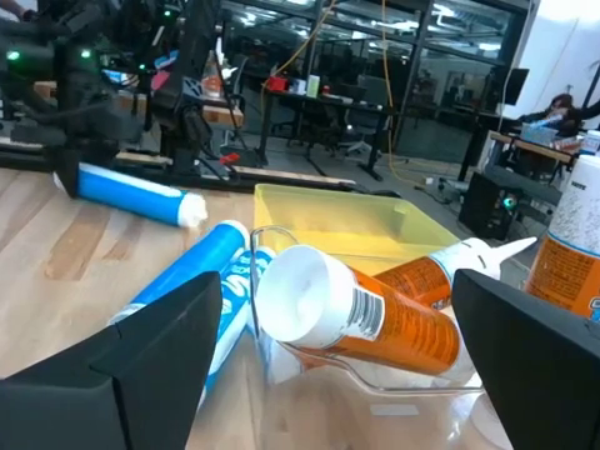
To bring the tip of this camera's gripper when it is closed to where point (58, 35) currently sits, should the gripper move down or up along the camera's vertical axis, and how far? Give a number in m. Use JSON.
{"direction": "up", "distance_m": 0.252}

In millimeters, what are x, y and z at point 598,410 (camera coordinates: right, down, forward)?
(46, 28, 61)

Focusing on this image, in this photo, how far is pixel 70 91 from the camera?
0.52 metres

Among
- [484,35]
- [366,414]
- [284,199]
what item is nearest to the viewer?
[366,414]

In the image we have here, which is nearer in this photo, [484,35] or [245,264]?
[245,264]

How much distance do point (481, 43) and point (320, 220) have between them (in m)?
4.93

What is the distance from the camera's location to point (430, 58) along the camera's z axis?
4.79 meters

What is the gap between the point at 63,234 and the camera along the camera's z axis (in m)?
0.48

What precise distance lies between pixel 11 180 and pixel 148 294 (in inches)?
17.08

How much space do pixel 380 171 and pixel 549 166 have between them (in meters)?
1.79

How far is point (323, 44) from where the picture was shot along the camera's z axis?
437.9 cm

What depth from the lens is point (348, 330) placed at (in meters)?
0.20

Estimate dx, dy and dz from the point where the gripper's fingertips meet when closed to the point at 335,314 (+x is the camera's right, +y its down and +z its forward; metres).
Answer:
(0.004, 0.024, 0.079)

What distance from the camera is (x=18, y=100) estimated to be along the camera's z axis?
50.8 centimetres

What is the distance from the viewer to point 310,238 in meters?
0.60

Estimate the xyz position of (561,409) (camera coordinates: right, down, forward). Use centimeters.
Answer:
(4.5, 3.1, 6.8)

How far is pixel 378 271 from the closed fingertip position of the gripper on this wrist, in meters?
0.39

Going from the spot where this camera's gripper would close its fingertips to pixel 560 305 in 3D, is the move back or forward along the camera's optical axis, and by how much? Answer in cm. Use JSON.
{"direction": "forward", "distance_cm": 14.9}

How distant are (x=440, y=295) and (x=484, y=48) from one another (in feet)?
16.94

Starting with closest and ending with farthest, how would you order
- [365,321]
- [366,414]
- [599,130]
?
[365,321] → [366,414] → [599,130]

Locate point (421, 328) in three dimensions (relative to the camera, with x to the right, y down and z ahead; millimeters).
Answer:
(70, 59, 233)

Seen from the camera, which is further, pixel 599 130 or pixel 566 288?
pixel 599 130

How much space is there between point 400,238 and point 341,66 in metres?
4.24

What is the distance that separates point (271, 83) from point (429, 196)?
192.7 centimetres

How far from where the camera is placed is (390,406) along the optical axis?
1.051 feet

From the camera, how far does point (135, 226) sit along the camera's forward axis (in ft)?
1.76

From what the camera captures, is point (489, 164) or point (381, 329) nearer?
point (381, 329)
